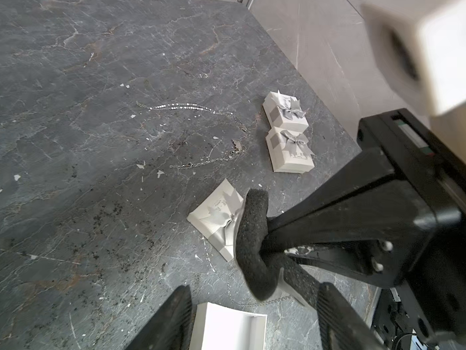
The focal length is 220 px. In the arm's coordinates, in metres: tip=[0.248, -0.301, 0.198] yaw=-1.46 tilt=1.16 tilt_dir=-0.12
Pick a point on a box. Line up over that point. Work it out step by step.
Box: pixel (229, 342)
Spot straight below the gripper: (169, 326)
Error right in the picture ≈ 0.067 m
Error up in the picture ≈ -0.011 m
Picture right, in the arm's axes = (cos(yaw), sin(yaw)) = (cos(-1.46), sin(-1.46)) = (0.111, -0.994)
Picture up, in the arm's axes = (-sin(yaw), cos(yaw)) = (0.994, 0.111)
Move = error right × picture right + error up × picture up = 0.067 × (0.111, -0.994) + (-0.011) × (0.994, 0.111) = (-0.003, -0.068) m
Goal = tip + move = (0.248, -0.301) + (-0.003, -0.068) = (0.245, -0.369) m
Length of the move = √((-0.003)² + (-0.068)²) = 0.068 m
Lined up to begin with (within 0.02 m)? 0.068 ≥ 0.02, so no
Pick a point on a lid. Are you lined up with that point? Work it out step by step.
Lid: pixel (213, 216)
Spot straight below the gripper: (169, 326)
Error right in the picture ≈ 0.024 m
Error up in the picture ≈ 0.109 m
Picture right, in the arm's axes = (cos(yaw), sin(yaw)) = (cos(-1.46), sin(-1.46)) = (0.111, -0.994)
Picture up, in the arm's axes = (-sin(yaw), cos(yaw)) = (0.994, 0.111)
Move = error right × picture right + error up × picture up = 0.024 × (0.111, -0.994) + 0.109 × (0.994, 0.111) = (0.111, -0.012) m
Goal = tip + move = (0.248, -0.301) + (0.111, -0.012) = (0.359, -0.313) m
Length of the move = √(0.111² + (-0.012)²) = 0.112 m
Lined up (within 0.02 m)? 0.112 ≥ 0.02, so no
